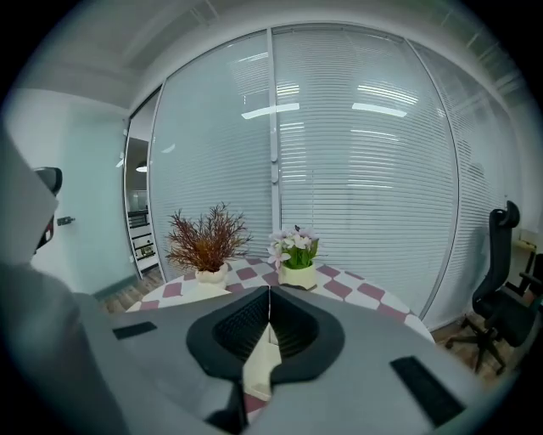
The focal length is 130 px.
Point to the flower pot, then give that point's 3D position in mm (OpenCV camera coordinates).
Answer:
(294, 254), at (69, 97, 359)

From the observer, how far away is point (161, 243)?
0.920 meters

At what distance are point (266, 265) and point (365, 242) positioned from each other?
1.601 feet

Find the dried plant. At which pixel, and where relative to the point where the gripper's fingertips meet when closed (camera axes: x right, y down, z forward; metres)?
[209,241], offset (-0.164, 0.005, 0.226)

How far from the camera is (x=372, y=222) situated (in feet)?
1.713

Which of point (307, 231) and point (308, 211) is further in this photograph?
point (308, 211)

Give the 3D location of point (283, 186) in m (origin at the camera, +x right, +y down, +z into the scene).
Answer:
(0.063, -0.166, 0.609)

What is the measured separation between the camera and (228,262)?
0.583 m

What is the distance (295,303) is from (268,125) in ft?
2.471

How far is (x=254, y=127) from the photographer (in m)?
0.601

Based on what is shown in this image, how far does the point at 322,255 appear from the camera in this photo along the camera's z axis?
0.599 metres

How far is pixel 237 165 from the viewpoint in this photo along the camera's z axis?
655 mm

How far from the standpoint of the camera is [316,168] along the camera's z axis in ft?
1.834

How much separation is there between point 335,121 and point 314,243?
59.4 centimetres

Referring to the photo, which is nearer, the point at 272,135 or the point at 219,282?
the point at 219,282

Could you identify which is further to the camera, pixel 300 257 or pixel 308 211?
pixel 308 211

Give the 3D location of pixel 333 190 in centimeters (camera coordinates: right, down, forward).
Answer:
(29.3, -13.9, 55.3)

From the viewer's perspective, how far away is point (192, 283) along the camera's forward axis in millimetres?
397

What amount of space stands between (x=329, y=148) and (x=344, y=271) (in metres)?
0.551
